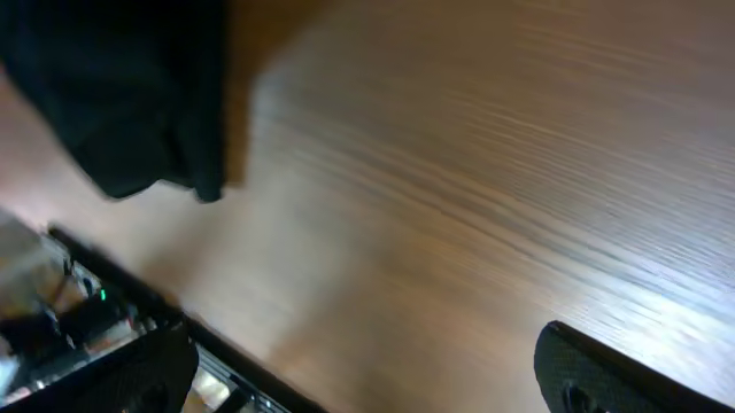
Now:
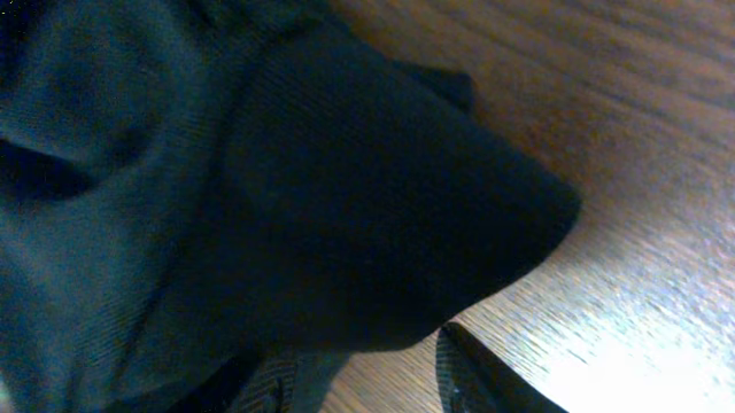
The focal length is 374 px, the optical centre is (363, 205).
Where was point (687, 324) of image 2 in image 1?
out of view
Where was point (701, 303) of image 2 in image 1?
out of view
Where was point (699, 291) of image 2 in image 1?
out of view
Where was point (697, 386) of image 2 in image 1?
out of view
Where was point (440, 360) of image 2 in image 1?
on the gripper
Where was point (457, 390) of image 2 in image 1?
on the gripper
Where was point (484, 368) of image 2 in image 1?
on the gripper
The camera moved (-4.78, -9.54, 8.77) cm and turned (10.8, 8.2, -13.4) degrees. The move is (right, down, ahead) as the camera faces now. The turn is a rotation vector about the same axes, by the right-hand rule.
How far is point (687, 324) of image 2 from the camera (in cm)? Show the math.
Same point in image 1: out of view, so can't triangulate
Depth by eye ~ 9.0 cm
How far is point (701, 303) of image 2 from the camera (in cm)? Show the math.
Same point in image 1: out of view, so can't triangulate
Depth by eye ~ 8.8 cm
